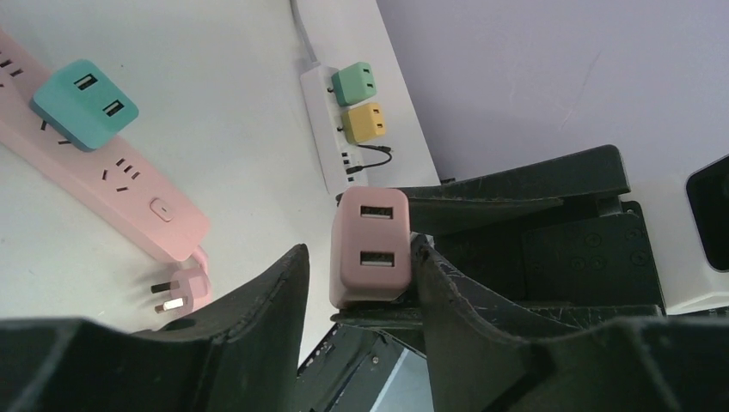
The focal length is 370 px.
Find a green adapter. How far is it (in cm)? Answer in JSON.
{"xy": [355, 84], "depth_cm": 44.1}
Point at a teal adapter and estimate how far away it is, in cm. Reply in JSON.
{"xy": [84, 102], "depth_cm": 20.3}
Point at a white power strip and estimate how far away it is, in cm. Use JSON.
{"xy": [322, 130], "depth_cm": 45.5}
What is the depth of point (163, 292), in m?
0.29
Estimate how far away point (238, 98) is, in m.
0.38
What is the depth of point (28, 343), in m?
0.03
